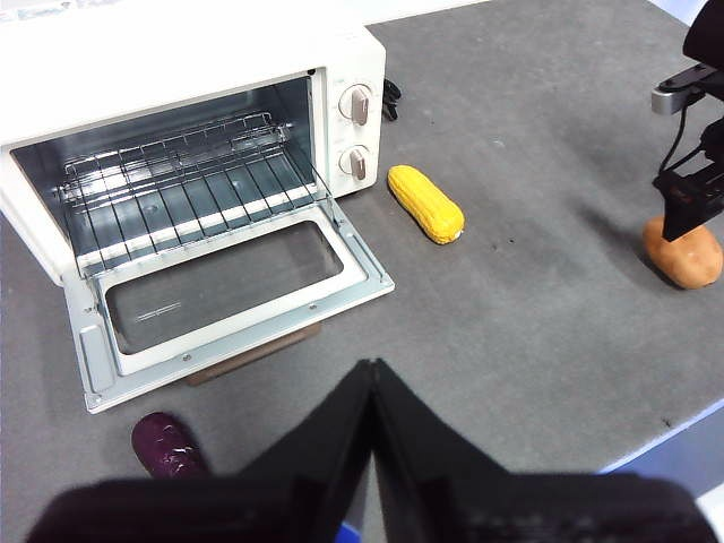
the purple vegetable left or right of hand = left
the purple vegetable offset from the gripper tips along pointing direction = 24 cm
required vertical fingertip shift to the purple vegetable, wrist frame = down 21 cm
